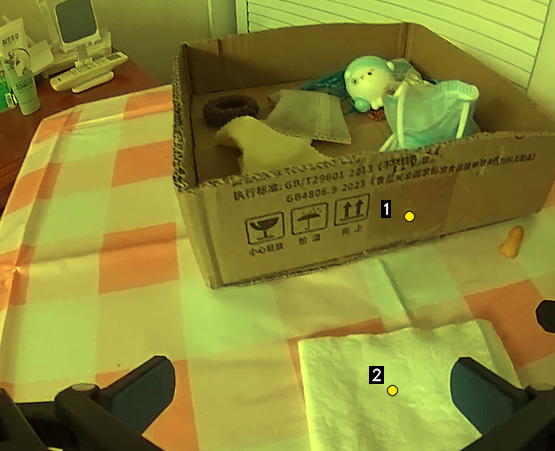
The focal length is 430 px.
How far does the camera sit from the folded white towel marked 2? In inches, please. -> Around 7.5 in.
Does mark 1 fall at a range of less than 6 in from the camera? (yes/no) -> No.
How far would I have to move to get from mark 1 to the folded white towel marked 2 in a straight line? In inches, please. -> Around 4.1 in.
